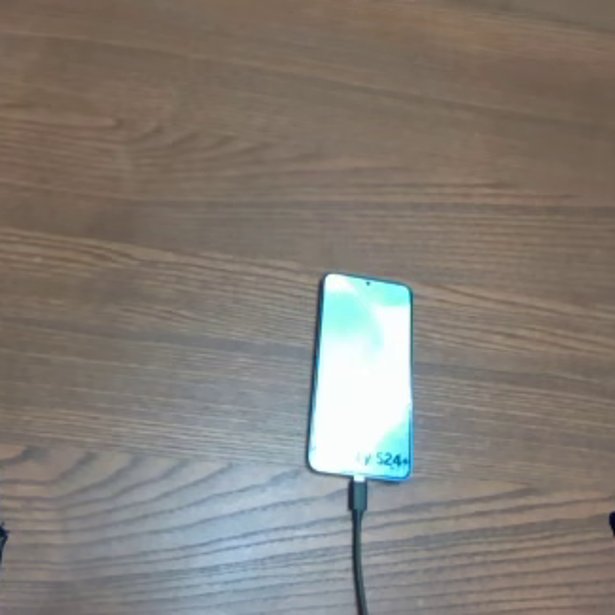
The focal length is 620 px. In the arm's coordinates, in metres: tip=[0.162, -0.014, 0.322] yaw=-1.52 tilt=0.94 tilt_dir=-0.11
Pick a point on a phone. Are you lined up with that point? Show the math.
Phone: pixel (362, 445)
Where the gripper would land if lowered straight down: (176, 575)
Error right in the picture ≈ 0.125 m
Error up in the picture ≈ 0.087 m
Picture right, in the arm's axes = (cos(yaw), sin(yaw)) = (cos(-1.52), sin(-1.52)) = (0.051, -0.999)
Picture up, in the arm's axes = (-sin(yaw), cos(yaw)) = (0.999, 0.051)
Move = error right * picture right + error up * picture up = 0.125 * (0.051, -0.999) + 0.087 * (0.999, 0.051) = (0.093, -0.120) m
New position = tip + move = (0.162, -0.014) + (0.093, -0.120) = (0.255, -0.134) m
Distance to move = sqrt(0.093^2 + (-0.120)^2) = 0.152 m
Lined up (within 0.02 m)? 0.152 >= 0.02, so no
